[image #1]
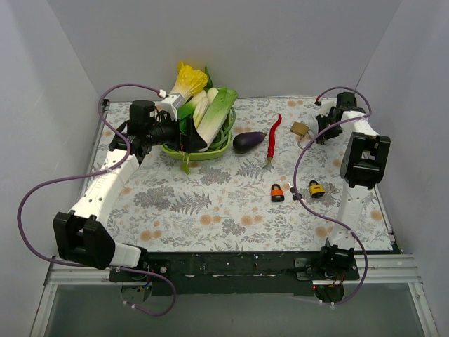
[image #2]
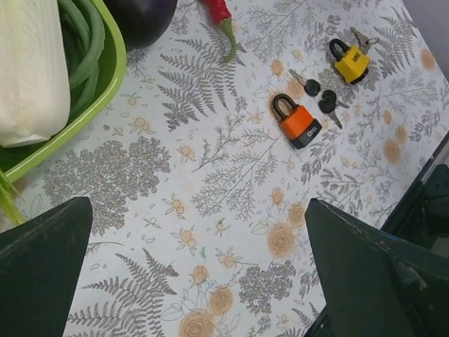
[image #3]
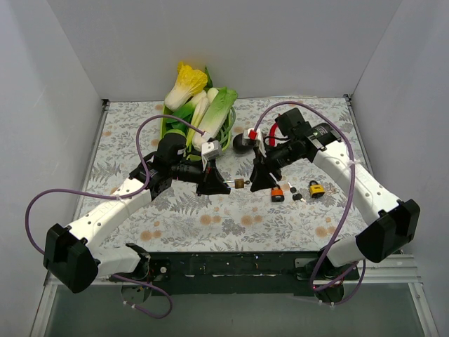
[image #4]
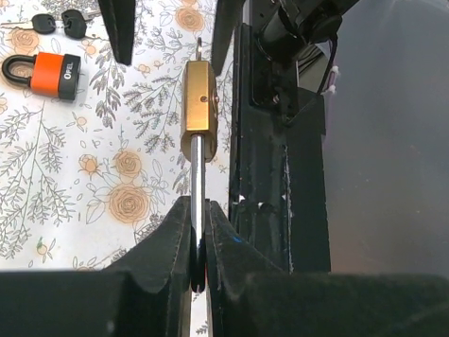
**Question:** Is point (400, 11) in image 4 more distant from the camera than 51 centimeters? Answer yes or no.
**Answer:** Yes.

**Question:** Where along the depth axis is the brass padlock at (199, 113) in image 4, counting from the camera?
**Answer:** Approximately 11.9 centimeters.

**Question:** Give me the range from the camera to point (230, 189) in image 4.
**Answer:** Approximately 41.9 centimeters.

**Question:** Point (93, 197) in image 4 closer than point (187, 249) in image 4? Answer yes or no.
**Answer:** No.

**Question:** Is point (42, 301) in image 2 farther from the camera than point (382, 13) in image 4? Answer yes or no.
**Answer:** No.

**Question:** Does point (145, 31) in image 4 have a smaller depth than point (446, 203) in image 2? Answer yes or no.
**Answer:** Yes.

